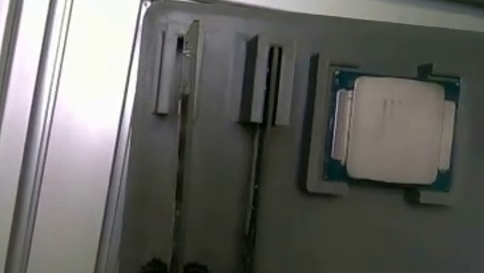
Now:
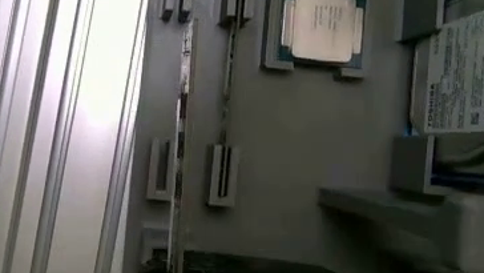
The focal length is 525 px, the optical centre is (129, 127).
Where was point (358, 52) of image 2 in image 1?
[446, 168]
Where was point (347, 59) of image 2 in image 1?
[430, 180]
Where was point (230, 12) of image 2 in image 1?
[256, 116]
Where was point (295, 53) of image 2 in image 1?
[352, 172]
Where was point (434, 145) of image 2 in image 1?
out of view
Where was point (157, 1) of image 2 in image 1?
[149, 89]
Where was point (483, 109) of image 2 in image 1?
out of view
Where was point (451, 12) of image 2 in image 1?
out of view
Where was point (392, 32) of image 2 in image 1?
out of view
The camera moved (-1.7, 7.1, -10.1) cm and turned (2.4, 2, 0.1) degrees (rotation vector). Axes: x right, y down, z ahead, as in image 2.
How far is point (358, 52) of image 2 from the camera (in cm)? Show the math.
In image 1: (446, 168)
Lens distortion: small
Corrected for the turn = (446, 168) rotated by (-2.4, -2, -0.1) degrees = (423, 189)
Shift in y = 189 − 52 = 137 px
Pixels from centre = 189 − 127 = 62 px
Depth = (focal length × move down − pixels from centre × move ahead) ÷ shift = (525 × 7.1 − 62 × (-10.1)) ÷ 137 = (3727.5 − (-626.2)) ÷ 137 = 4353.7 ÷ 137 = 31.8 cm
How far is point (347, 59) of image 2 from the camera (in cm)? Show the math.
In image 1: (430, 180)
Lens distortion: small
Corrected for the turn = (430, 180) rotated by (-2.4, -2, -0.1) degrees = (408, 201)
Shift in y = 201 − 59 = 142 px
Pixels from centre = 201 − 127 = 74 px
Depth = (focal length × move down − pixels from centre × move ahead) ÷ shift = (525 × 7.1 − 74 × (-10.1)) ÷ 142 = (3727.5 − (-747.4)) ÷ 142 = 4474.9 ÷ 142 = 31.5 cm
